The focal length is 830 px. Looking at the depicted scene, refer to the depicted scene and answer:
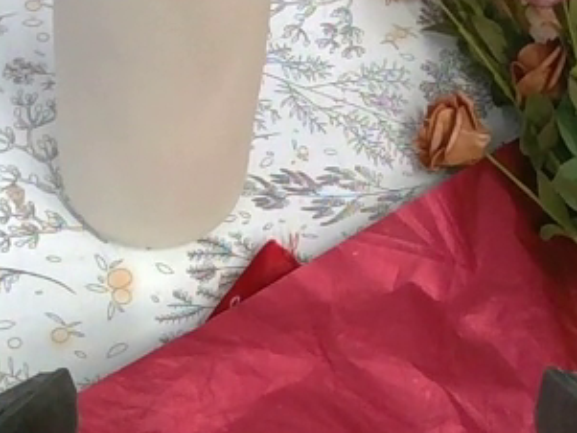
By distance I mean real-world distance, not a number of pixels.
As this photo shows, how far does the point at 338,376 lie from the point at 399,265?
7.4cm

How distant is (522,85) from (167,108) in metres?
0.238

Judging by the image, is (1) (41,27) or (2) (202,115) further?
(1) (41,27)

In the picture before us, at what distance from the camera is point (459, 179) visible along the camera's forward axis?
479 millimetres

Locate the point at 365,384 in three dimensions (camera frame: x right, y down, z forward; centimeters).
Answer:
(4.1, 8.9, 42.8)

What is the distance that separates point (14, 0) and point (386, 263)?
0.266 meters

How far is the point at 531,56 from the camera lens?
487mm

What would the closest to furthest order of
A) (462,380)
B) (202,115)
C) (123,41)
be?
(123,41) → (202,115) → (462,380)

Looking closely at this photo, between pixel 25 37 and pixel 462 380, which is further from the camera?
pixel 25 37

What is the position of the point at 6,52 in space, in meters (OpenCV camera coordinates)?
(-0.159, -0.092, 0.483)

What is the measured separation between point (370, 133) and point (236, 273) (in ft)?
0.407

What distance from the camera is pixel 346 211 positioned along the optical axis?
0.478 m

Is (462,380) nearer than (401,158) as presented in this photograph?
Yes

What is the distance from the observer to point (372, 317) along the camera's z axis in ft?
1.458

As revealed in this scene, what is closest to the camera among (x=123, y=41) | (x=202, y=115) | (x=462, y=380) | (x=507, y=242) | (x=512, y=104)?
(x=123, y=41)

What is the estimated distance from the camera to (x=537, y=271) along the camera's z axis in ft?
1.557

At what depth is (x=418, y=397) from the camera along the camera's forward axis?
43.1 cm

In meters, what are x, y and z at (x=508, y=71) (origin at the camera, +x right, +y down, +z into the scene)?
(0.133, -0.086, 0.501)

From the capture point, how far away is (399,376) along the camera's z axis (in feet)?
1.423

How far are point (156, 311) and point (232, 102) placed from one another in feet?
0.454

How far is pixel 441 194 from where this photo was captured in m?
0.473

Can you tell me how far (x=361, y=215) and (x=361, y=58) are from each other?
0.108m

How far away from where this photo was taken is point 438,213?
471mm
